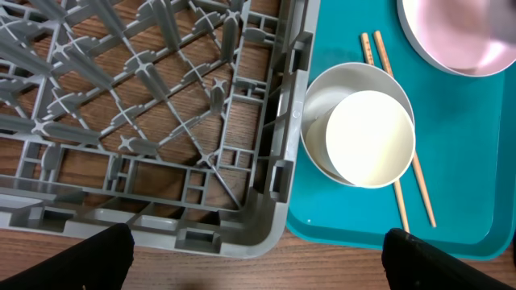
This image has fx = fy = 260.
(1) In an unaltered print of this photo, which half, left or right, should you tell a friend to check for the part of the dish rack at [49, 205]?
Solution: left
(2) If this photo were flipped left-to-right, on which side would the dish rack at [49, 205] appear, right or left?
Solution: right
